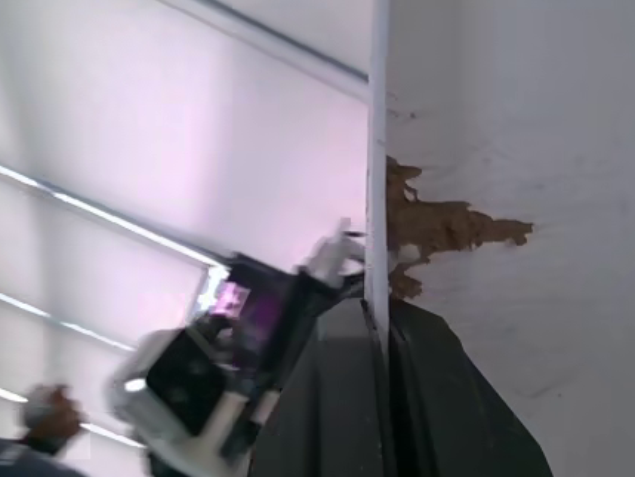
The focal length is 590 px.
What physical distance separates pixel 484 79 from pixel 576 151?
0.085ft

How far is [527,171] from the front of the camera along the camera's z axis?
0.126 m

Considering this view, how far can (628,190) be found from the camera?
0.129m

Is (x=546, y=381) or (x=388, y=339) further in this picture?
(x=546, y=381)

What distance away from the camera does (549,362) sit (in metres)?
0.115

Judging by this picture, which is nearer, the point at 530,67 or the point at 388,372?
the point at 388,372

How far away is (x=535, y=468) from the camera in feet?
0.206

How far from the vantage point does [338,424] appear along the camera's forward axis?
65mm

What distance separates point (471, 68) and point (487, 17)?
0.050ft

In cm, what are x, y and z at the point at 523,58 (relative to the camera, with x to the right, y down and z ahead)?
(4.7, -4.1, 13.5)

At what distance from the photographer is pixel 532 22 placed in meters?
0.139

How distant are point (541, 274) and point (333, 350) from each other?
62 mm

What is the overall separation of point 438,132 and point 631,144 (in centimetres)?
4.5

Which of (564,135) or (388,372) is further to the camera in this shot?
(564,135)

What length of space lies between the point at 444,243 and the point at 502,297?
1.6 centimetres

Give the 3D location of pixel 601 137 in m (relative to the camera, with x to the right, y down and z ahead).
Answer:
(0.064, -0.023, 0.132)

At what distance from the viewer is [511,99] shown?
0.430 feet

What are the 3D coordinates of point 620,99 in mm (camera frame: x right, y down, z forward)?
(70, -32, 136)

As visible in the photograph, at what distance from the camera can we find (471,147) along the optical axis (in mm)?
126

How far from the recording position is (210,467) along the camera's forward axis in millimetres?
266
